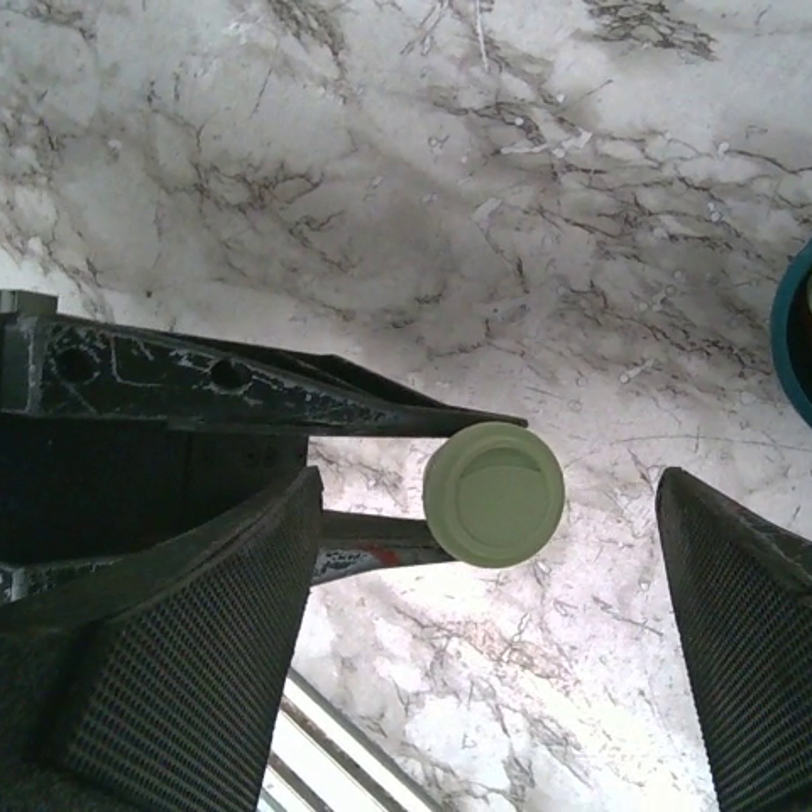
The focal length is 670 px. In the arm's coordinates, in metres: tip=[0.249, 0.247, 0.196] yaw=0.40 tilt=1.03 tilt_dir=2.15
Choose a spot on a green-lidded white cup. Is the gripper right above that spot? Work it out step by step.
Green-lidded white cup: at (493, 481)
Where the gripper would land: (491, 490)
Error right in the picture ≈ 0.000 m
Error up in the picture ≈ 0.002 m
Picture right, in the arm's axes = (cos(yaw), sin(yaw)) = (cos(0.40), sin(0.40)) = (0.921, 0.389)
Picture up, in the arm's axes = (-sin(yaw), cos(yaw)) = (-0.389, 0.921)
Move = error right × picture right + error up × picture up = 0.000 × (0.921, 0.389) + 0.002 × (-0.389, 0.921) = (-0.001, 0.002) m
Target = tip + move = (0.249, 0.247) + (-0.001, 0.002) = (0.248, 0.249) m
Length of the move = √((-0.001)² + 0.002²) = 0.002 m
Lined up (within 0.02 m)? 0.002 < 0.02, so yes
